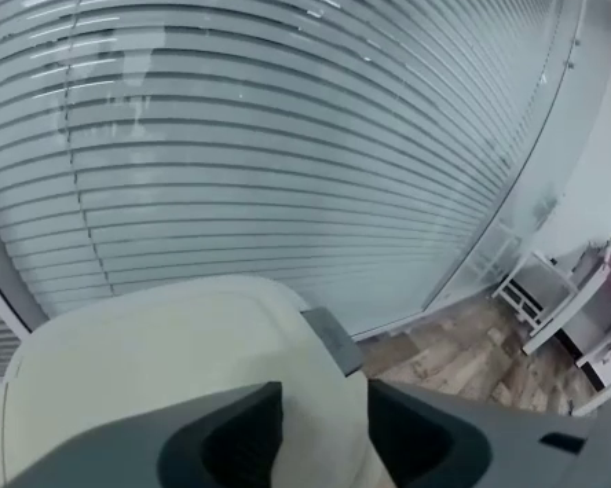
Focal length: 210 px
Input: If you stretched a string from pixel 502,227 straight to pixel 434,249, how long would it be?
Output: That's roughly 0.408 m.
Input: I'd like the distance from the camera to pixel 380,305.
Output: Maybe 0.633 m.
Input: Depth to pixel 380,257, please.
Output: I'd say 0.464 m.
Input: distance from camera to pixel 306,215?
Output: 0.319 m.
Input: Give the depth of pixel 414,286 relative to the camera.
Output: The depth is 0.650 m.
